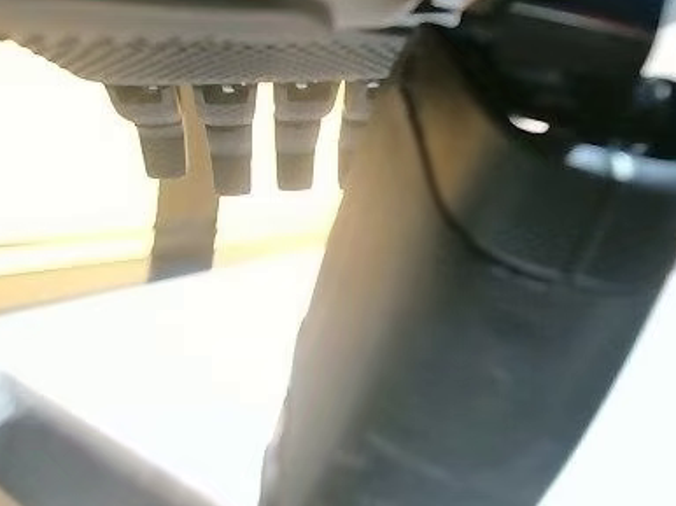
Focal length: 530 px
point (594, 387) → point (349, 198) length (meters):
0.04
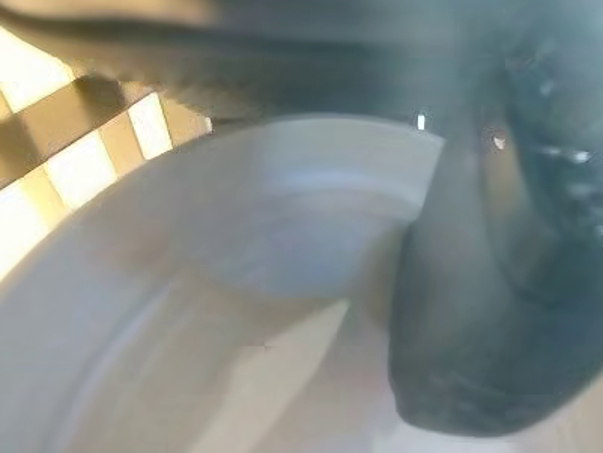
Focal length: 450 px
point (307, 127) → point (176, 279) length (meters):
0.04
